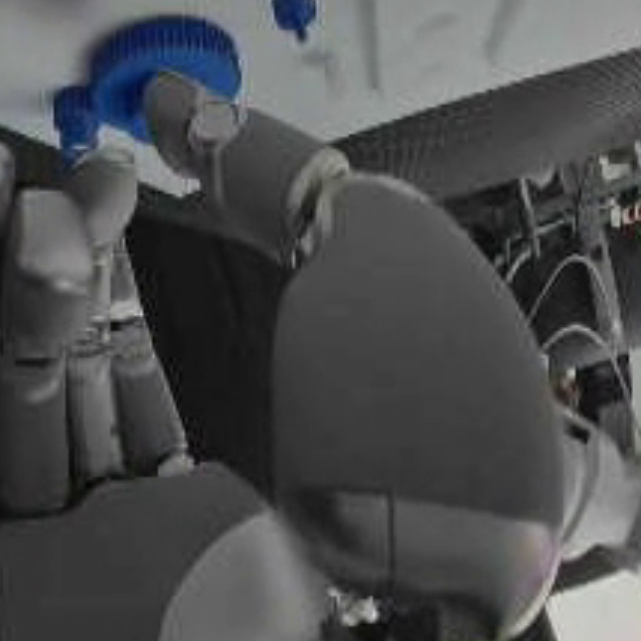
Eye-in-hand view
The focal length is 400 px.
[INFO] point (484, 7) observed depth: 14.9 cm
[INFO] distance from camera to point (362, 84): 20.4 cm
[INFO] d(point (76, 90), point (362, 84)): 14.6 cm
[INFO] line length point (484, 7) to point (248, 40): 10.3 cm
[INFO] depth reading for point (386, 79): 19.5 cm
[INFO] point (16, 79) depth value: 10.8 cm
